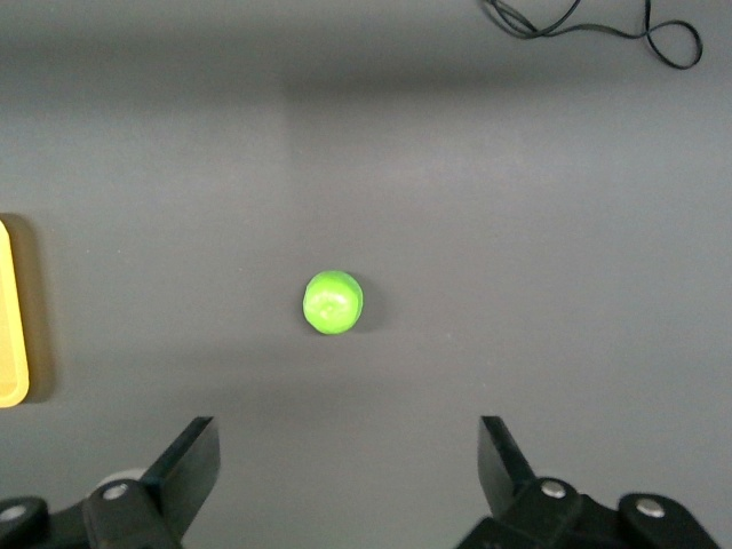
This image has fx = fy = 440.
Query: Report the depth value at pixel (383, 284). Answer in cm. Roughly is fine.
Result: 58 cm.
Query: camera to pixel (207, 177) distance pls
Answer in cm. Roughly is fine.
Result: 57 cm.
Query: Depth reading at the apple at pixel (333, 302)? Answer in cm. Roughly is fine.
Result: 52 cm.
